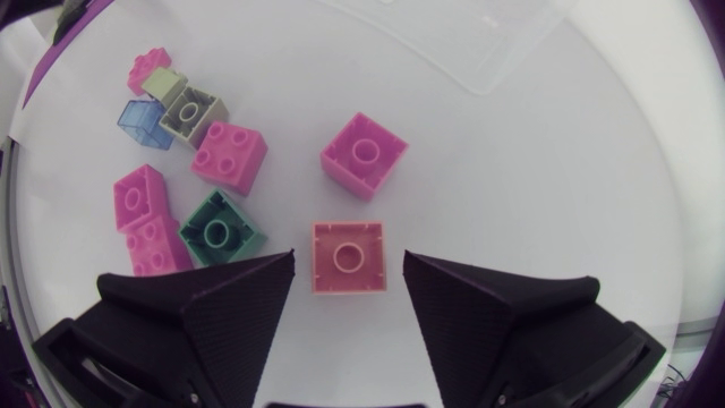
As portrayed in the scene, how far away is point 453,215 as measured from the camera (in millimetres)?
138

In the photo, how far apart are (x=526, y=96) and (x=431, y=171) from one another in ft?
0.420

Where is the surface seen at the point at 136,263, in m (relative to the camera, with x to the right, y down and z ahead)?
(-0.115, 0.039, 0.097)

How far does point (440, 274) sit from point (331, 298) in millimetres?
63

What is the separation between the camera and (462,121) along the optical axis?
0.158 metres

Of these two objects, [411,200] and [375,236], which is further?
[411,200]

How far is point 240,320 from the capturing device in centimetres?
6.5

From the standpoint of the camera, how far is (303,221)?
13.2 centimetres

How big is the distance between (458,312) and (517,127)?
158 millimetres

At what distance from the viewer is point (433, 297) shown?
83mm

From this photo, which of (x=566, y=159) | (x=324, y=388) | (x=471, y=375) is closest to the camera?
(x=471, y=375)

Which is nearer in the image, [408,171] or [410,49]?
[408,171]

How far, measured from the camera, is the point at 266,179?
137 millimetres

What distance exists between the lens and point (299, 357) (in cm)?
11.0

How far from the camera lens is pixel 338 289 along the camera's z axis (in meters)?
0.108

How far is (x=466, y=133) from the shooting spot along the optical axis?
15.6cm

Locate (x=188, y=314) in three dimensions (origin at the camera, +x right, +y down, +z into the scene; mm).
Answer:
(-35, 26, 42)

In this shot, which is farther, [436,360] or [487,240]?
[487,240]

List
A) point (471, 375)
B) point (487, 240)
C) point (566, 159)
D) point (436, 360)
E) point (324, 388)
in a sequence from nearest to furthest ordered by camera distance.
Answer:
point (471, 375) → point (436, 360) → point (324, 388) → point (487, 240) → point (566, 159)

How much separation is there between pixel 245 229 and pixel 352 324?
71mm

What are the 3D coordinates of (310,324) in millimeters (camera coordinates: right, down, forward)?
(-21, 67, 116)

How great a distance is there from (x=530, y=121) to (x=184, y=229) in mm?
244

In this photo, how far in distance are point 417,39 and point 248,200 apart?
0.579 feet
